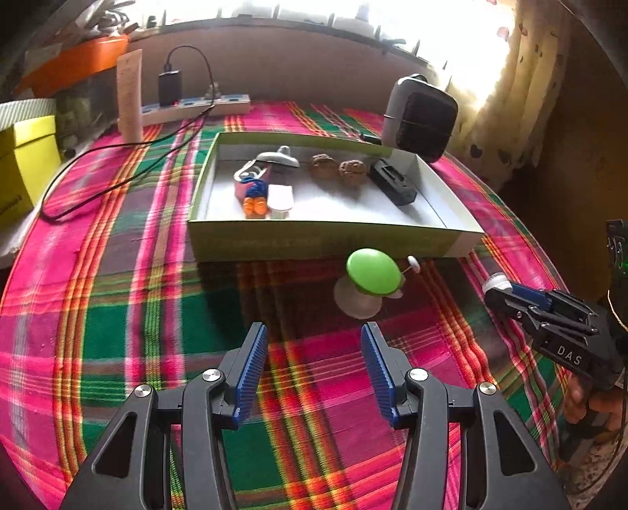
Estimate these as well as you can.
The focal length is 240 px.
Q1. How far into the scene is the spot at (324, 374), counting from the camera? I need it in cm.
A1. About 12.1 centimetres.

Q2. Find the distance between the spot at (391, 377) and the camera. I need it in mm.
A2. About 76 millimetres.

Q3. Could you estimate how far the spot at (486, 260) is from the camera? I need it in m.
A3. About 0.218 metres.

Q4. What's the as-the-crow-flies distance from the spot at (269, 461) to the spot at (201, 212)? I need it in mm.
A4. About 159 millimetres.

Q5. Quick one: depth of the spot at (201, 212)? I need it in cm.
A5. About 15.5 centimetres.

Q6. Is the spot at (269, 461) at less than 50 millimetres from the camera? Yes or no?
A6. No.

